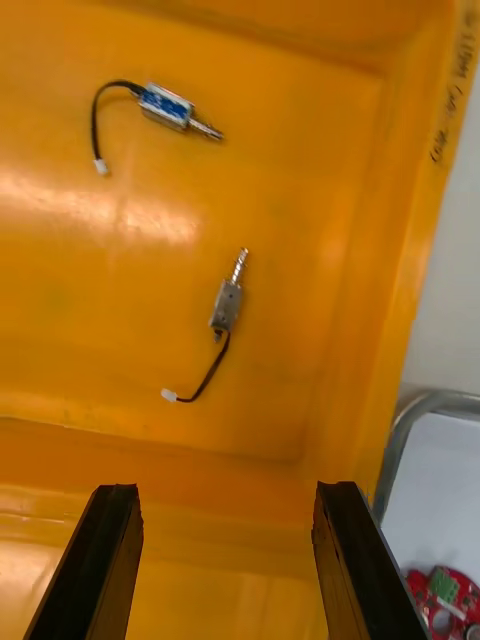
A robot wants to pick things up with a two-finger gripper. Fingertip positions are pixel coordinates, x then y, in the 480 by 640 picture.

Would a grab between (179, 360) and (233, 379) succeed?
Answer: No

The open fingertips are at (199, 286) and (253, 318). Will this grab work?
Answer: Yes

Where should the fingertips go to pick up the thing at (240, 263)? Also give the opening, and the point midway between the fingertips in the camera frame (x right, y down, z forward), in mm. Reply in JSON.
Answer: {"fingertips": [[202, 286], [255, 303]], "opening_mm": 37, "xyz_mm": [-1, -10, 255]}

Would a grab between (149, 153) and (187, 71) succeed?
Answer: Yes

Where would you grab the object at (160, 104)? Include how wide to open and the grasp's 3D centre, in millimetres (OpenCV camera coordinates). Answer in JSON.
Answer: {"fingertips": [[156, 141], [181, 84]], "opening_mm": 39, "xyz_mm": [-38, -123, 243]}

